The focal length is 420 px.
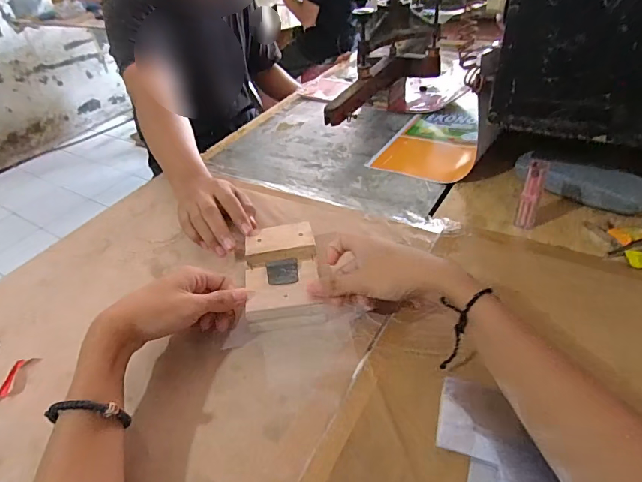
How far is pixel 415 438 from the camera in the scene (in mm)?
331

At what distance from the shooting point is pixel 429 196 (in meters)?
0.59

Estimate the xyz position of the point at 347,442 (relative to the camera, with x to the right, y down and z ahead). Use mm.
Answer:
(21, 160, 333)

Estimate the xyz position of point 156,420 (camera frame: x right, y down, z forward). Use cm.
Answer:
(-14.4, 15.6, 36.2)

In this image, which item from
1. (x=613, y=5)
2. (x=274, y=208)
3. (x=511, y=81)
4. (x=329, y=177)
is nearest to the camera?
(x=613, y=5)

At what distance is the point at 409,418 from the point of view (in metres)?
0.34

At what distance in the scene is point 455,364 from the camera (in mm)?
356

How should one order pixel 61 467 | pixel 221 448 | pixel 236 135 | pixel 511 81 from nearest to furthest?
pixel 61 467, pixel 221 448, pixel 511 81, pixel 236 135

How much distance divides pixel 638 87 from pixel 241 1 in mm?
990

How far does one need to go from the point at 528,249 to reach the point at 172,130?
543 millimetres

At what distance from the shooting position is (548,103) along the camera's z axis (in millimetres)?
451

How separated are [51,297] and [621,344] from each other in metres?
0.60

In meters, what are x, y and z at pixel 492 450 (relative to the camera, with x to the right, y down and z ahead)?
(0.126, 0.154, 0.313)

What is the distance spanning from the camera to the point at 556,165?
21.03 inches

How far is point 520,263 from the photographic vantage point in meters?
0.47

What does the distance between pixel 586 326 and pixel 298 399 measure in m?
0.27

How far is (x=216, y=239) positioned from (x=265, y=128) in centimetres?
40.0

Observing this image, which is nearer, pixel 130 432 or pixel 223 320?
pixel 130 432

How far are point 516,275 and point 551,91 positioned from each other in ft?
0.64

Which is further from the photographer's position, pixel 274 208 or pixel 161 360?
pixel 274 208

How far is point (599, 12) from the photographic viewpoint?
1.276 feet

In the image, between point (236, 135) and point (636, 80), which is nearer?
point (636, 80)

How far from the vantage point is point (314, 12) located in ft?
6.72
